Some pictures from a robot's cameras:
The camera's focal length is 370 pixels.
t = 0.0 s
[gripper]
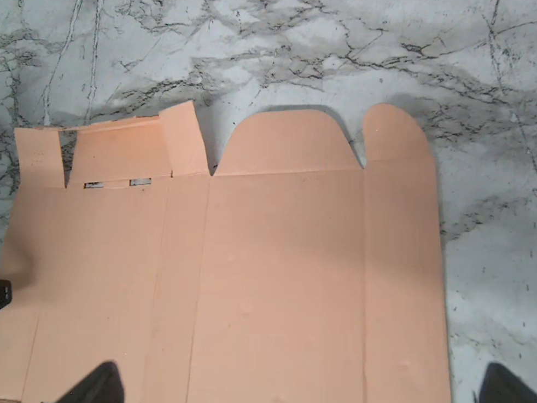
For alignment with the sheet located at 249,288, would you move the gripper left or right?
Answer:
left
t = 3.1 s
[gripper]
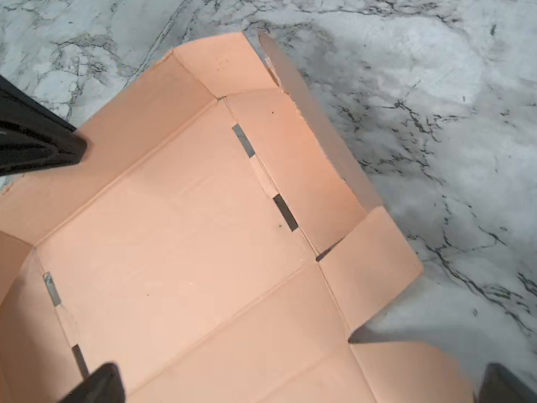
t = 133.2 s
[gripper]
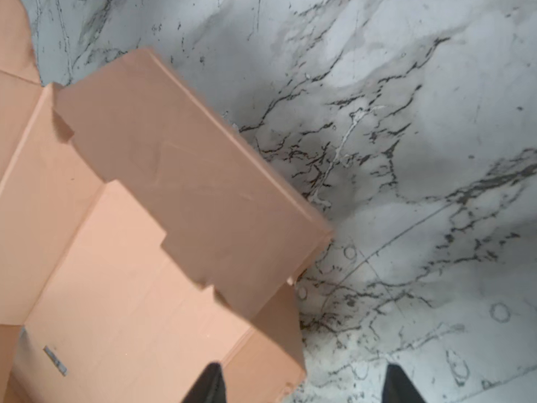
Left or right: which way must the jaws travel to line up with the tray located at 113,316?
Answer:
left
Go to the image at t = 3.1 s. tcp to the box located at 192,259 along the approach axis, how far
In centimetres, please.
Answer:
11.2 cm
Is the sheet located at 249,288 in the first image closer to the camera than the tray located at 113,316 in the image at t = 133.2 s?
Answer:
no
